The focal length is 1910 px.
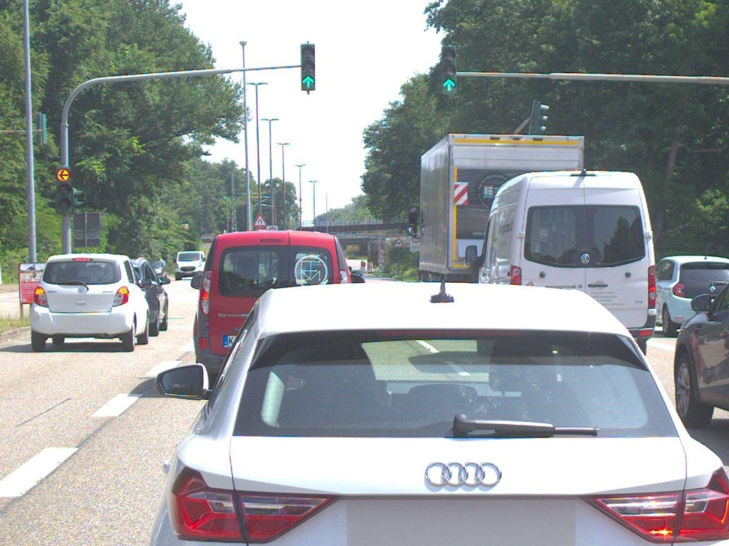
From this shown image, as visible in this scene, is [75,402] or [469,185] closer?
[75,402]

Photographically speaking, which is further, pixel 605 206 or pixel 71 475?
pixel 605 206

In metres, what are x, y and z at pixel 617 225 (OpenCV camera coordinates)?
(3.28, -0.62, 24.73)

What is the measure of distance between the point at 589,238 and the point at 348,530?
75.2 ft

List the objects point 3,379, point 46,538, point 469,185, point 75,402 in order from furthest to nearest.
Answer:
1. point 469,185
2. point 3,379
3. point 75,402
4. point 46,538

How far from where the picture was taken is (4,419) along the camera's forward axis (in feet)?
57.3

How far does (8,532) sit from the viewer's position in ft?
33.8

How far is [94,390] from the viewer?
2107 cm

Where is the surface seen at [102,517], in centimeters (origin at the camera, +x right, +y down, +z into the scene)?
(-152, 141, 1102)

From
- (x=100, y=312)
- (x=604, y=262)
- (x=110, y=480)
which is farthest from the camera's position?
(x=100, y=312)

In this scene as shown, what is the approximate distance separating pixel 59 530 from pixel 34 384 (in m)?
11.6

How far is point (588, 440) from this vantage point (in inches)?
201

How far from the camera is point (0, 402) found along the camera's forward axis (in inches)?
764

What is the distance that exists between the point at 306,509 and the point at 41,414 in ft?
44.2

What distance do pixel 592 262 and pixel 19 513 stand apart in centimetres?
1447

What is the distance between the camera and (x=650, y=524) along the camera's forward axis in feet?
16.1

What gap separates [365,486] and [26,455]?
32.1 ft

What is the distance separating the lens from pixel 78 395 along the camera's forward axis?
2025 cm

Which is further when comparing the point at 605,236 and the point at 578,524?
the point at 605,236

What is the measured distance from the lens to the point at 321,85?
46.5 m

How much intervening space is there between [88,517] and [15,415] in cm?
712

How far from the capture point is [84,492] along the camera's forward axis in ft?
39.5

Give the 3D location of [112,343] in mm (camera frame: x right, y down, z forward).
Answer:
(-4168, 1160, 31435)
